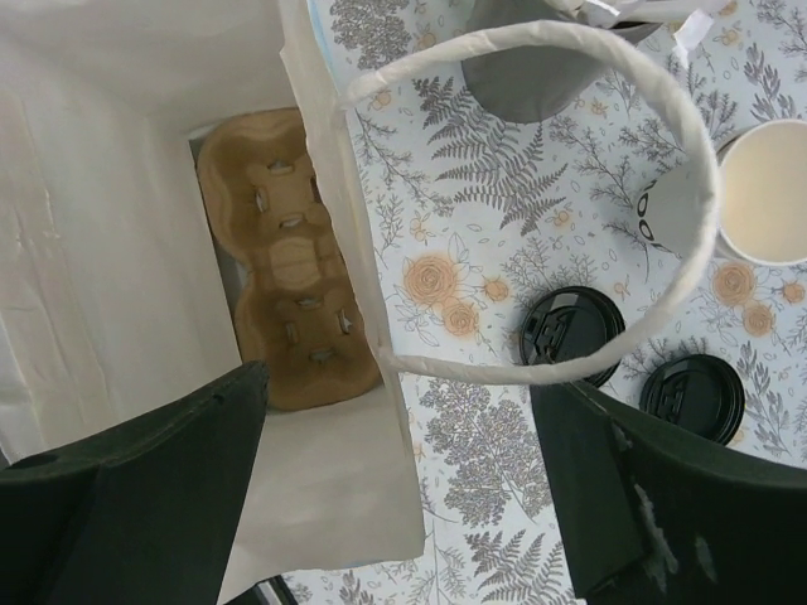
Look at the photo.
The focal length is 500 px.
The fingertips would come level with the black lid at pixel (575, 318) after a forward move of 7.1 in.
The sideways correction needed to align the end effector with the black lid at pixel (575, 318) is 5.7 in right.
